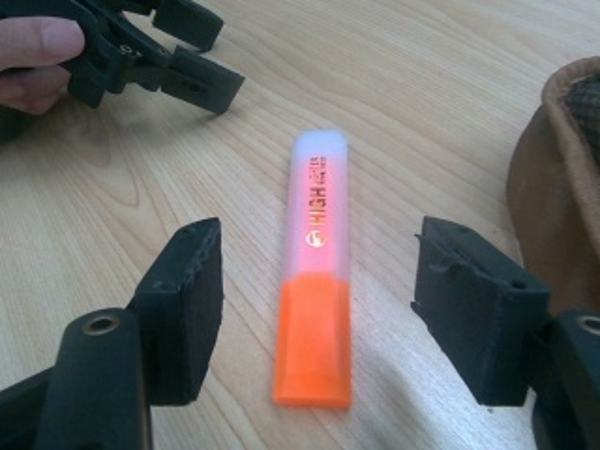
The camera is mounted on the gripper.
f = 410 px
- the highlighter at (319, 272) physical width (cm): 2.2
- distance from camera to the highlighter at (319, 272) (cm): 14.3
